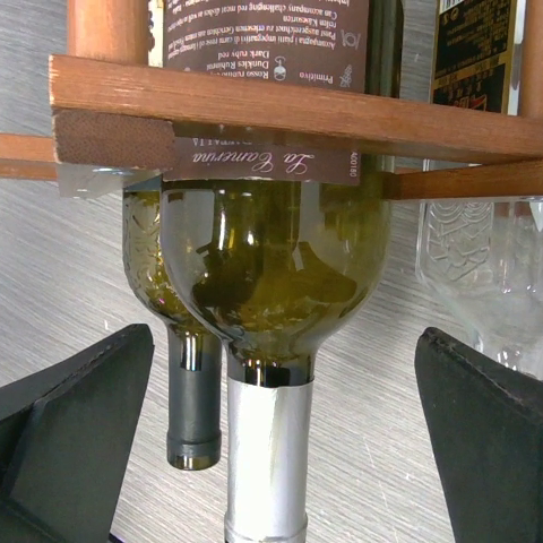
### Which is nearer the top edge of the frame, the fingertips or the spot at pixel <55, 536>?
the fingertips

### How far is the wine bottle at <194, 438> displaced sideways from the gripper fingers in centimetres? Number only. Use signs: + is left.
4.7

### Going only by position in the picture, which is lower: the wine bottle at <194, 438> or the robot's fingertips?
the wine bottle at <194, 438>

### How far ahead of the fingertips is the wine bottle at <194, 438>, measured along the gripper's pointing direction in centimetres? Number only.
1.8

